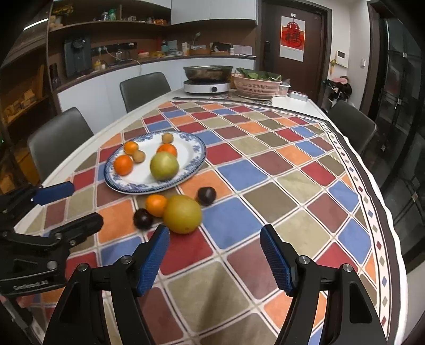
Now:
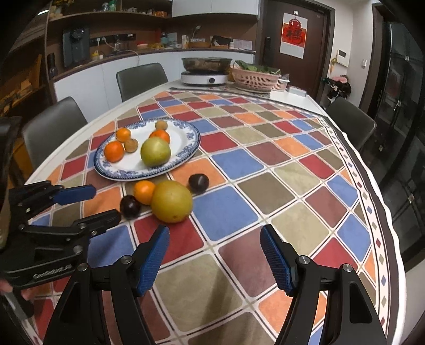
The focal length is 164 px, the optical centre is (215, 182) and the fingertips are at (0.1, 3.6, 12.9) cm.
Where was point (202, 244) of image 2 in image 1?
[212, 252]
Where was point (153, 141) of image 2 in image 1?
[161, 156]
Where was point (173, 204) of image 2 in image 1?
[184, 217]
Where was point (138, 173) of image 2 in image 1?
[148, 187]
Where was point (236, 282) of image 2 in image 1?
[243, 286]
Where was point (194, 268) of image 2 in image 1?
[205, 275]
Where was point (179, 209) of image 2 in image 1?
[190, 221]
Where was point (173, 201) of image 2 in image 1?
[183, 214]
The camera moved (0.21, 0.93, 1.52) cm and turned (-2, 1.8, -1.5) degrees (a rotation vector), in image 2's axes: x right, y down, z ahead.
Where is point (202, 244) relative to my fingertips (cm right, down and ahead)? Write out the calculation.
Match in image 1: (212, 252)
Lens distortion: small
With the camera's turn undone = (212, 252) rotated by (2, -1.8, 1.5) degrees = (205, 245)
Disparity in x = 205 − 202 = 3 px, too small to triangulate
Depth by eye ≈ 17.0 cm
Right of the camera ≈ -1.4 cm
Down from the camera ≈ 6.7 cm
From the fingertips = (right, down, depth) − fingertips = (-1.4, 6.7, 17.0) − (0.1, 3.6, 12.9) = (-1.5, 3.1, 4.1) cm
Between the fingers? no
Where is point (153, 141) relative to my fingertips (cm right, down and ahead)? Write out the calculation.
Match in image 1: (161, 156)
Lens distortion: small
With the camera's turn undone = (161, 156) rotated by (2, -1.8, 1.5) degrees = (156, 148)
Disparity in y = 148 − 141 = 7 px, too small to triangulate
Depth by eye ≈ 22.8 cm
Right of the camera ≈ -9.2 cm
Down from the camera ≈ -6.2 cm
From the fingertips = (right, down, depth) − fingertips = (-9.2, -6.2, 22.8) − (0.1, 3.6, 12.9) = (-9.3, -9.8, 9.9) cm
Between the fingers? no
